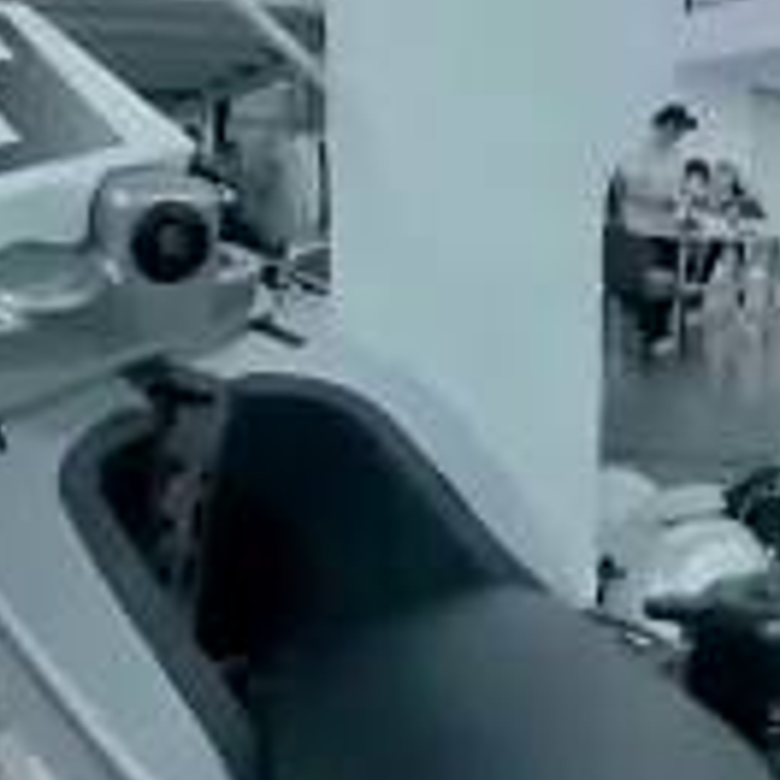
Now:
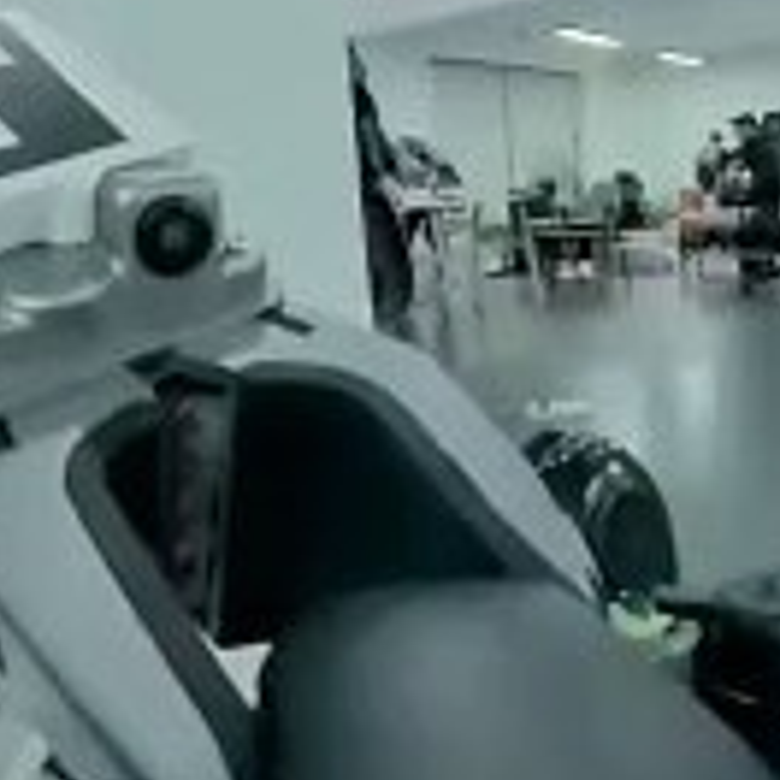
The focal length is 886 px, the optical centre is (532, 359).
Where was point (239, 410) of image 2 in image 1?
moved
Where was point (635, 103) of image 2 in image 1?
out of view
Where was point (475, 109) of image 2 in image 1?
out of view
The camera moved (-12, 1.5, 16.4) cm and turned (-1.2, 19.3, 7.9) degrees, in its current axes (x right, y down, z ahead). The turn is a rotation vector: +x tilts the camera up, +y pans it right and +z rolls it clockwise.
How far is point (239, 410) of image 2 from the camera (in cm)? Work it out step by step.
In image 1: it moved, so can't triangulate
Estimated depth ≈ 18.1 cm
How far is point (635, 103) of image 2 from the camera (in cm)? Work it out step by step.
In image 1: out of view, so can't triangulate
Estimated depth ≈ 745.0 cm
